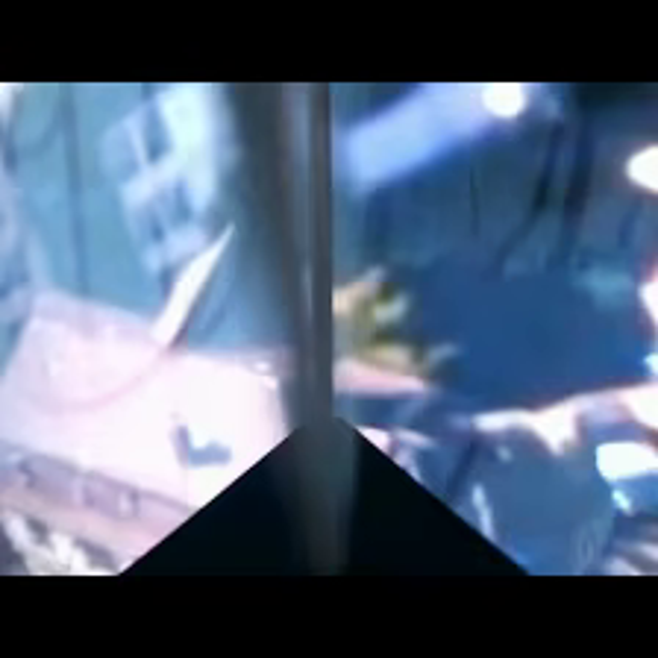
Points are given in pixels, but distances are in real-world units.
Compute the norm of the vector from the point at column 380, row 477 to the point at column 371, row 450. Approx. 14 mm.
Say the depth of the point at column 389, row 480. Approx. 130 mm.
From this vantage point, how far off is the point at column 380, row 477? Approx. 130 mm.
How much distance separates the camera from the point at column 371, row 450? Approx. 144 mm.
